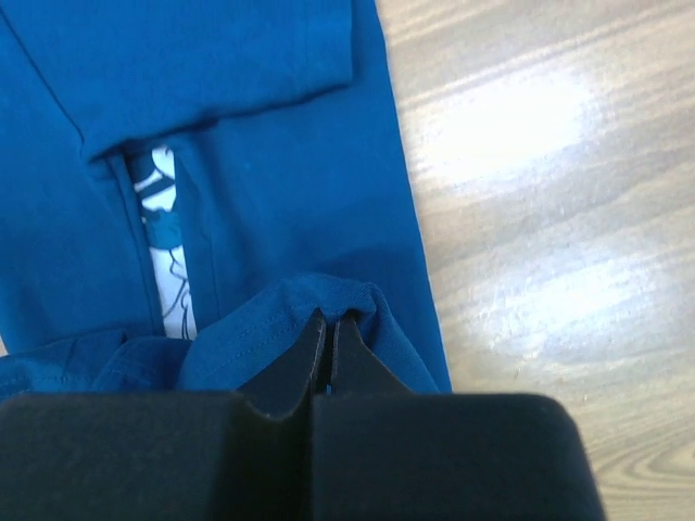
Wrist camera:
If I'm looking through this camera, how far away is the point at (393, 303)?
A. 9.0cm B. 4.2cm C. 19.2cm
C. 19.2cm

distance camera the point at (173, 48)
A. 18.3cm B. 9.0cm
A. 18.3cm

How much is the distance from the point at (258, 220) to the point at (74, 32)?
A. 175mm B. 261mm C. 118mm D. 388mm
C. 118mm

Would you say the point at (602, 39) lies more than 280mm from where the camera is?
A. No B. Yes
A. No

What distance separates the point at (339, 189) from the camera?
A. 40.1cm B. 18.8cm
B. 18.8cm

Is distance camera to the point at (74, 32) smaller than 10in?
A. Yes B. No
A. Yes

